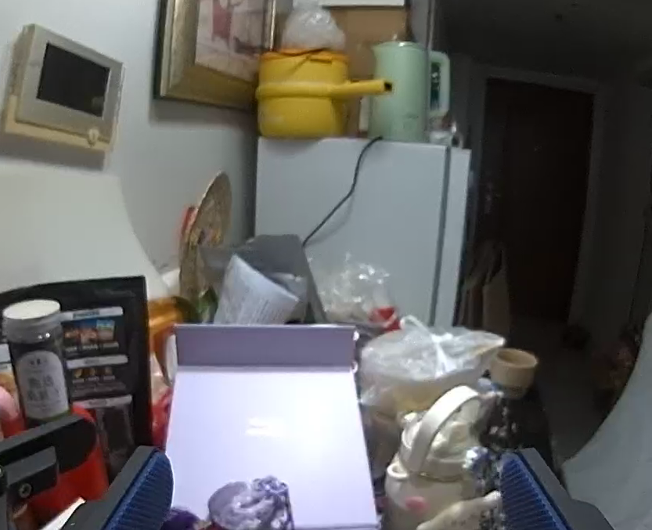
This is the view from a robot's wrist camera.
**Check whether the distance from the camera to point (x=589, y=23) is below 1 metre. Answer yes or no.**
no

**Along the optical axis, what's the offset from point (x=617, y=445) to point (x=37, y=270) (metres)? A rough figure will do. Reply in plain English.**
Around -0.21 metres, I think.

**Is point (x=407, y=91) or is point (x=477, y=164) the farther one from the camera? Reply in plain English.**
Point (x=477, y=164) is the more distant one.

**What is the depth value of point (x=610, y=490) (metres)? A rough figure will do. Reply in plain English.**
Around 0.72 metres.

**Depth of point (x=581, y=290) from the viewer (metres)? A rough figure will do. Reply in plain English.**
3.59 metres, roughly.

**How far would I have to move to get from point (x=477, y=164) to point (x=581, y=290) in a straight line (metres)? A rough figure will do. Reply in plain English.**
That's roughly 1.35 metres.

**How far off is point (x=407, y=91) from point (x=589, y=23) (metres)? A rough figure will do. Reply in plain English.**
That's roughly 1.75 metres.

